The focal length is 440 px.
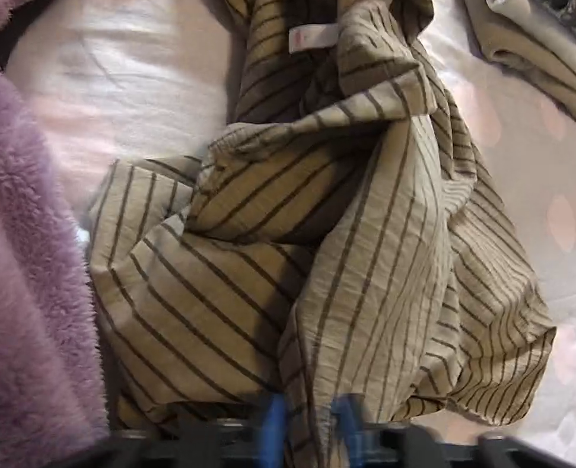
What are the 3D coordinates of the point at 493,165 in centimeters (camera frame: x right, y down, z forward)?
(19.3, -7.0, 38.7)

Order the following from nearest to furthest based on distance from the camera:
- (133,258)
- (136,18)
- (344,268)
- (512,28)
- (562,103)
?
1. (344,268)
2. (133,258)
3. (136,18)
4. (512,28)
5. (562,103)

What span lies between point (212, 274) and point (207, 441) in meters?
0.104

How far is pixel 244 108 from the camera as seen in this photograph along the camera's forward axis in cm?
25.2

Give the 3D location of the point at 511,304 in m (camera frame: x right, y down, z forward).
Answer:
(0.169, 0.050, 0.303)

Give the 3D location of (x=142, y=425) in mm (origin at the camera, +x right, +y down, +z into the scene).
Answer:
(-71, 88, 187)

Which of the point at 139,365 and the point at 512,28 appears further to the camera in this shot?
the point at 512,28

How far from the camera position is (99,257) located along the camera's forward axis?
0.643 feet

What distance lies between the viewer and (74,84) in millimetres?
227

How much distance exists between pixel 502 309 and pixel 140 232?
0.250m

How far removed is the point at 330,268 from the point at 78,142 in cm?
15.8

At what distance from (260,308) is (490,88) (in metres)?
0.376

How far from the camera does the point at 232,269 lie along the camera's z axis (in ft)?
0.595

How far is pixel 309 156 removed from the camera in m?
0.178

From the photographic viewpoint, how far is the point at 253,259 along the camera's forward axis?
0.182 metres

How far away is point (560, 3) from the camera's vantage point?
0.354 metres

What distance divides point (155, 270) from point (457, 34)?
0.396 meters

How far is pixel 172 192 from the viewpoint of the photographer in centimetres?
22.4

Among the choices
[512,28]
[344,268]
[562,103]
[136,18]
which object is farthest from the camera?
[562,103]

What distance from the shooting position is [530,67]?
43.6cm

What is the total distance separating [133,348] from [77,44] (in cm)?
18.6

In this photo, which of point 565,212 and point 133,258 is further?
point 565,212

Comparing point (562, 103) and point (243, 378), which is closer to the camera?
point (243, 378)
